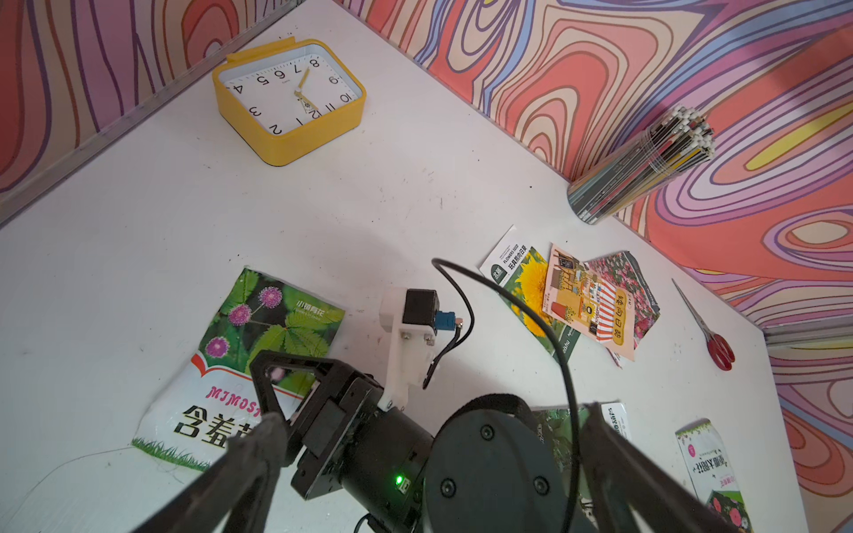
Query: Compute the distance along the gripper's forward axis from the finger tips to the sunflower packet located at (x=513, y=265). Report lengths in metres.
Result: 0.322 metres
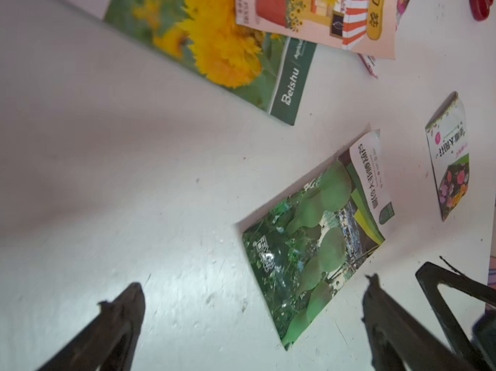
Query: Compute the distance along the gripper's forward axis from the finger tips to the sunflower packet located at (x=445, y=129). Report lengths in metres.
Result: 0.250 metres
